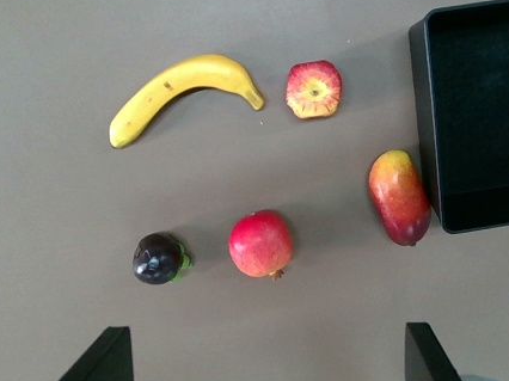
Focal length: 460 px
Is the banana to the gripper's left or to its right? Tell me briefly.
Left.
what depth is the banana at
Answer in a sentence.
The banana sits about 52.6 centimetres away.
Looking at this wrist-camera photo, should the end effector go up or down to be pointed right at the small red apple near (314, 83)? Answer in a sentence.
That's a move up.
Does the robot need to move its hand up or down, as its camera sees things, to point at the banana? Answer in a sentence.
It's up.
